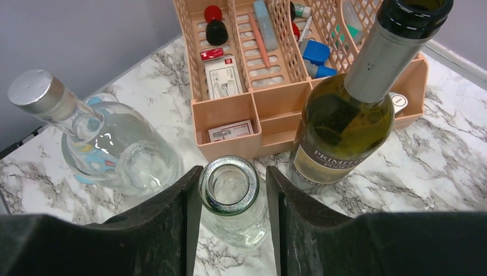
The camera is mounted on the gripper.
- If something is placed just left of the bottle at pixel 119,155 in the picture, is it on the side of the bottle at pixel 119,155 that faces the silver cap at pixel 36,89?
- yes
- Starting above the bottle at pixel 119,155, does the gripper need to move left in the image to reach the marble at pixel 423,175?
- no
- In the horizontal range covered by the silver cap at pixel 36,89 and the marble at pixel 423,175, is the marble at pixel 423,175 at the left or right end?
- right
- In a depth image where larger numbers mean farther from the camera, which would have the larger value, the silver cap at pixel 36,89 or the bottle at pixel 119,155?
- the bottle
- With equal real widths, which would appear wider in the image: the silver cap at pixel 36,89 or the bottle at pixel 119,155?
- the silver cap
